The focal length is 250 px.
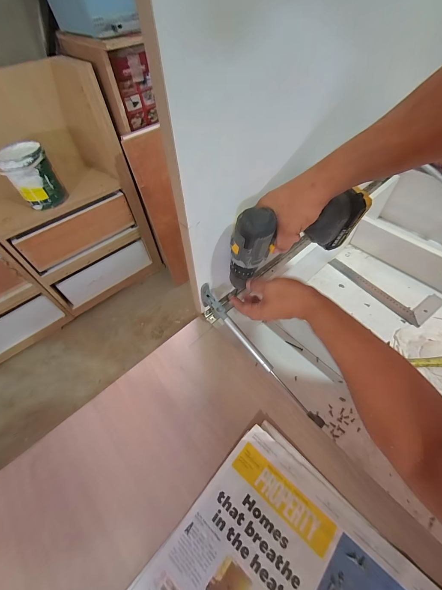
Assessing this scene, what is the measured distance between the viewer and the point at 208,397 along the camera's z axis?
1.312 ft

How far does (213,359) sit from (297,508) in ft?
0.769

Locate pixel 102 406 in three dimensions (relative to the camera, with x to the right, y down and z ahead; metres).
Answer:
(-0.190, 0.179, 0.391)

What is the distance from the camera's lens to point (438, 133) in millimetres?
243

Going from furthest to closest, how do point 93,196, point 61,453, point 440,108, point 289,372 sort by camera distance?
1. point 93,196
2. point 289,372
3. point 61,453
4. point 440,108

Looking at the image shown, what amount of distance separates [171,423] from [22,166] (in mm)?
1066

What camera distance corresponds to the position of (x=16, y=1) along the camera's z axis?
0.935 metres

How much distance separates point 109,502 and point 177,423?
0.411 feet

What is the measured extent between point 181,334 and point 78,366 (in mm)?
1126

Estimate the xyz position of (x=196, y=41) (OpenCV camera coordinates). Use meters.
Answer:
(-0.031, -0.320, 0.320)

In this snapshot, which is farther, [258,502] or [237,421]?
[237,421]

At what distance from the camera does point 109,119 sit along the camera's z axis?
101.0 centimetres

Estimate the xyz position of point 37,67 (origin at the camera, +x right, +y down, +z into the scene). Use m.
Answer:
(-0.691, -0.855, 0.950)

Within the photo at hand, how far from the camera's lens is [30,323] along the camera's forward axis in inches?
50.32

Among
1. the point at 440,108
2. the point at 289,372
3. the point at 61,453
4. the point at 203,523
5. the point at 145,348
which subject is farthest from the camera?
the point at 145,348

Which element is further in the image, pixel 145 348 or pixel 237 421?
pixel 145 348

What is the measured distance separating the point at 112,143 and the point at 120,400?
1.069m

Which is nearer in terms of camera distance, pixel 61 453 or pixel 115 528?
pixel 115 528

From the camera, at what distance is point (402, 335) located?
0.636 metres

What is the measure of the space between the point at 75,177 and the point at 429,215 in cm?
138.2

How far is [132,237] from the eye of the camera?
138.3 cm

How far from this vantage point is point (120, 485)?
1.093ft

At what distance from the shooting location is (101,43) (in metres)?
0.825
